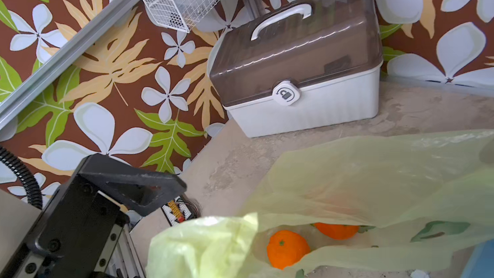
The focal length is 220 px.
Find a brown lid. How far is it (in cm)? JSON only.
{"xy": [322, 44], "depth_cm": 37.9}
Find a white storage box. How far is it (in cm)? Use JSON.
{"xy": [295, 69], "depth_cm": 42.4}
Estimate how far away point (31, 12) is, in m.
0.43
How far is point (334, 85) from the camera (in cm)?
42.7
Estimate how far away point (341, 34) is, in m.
0.36
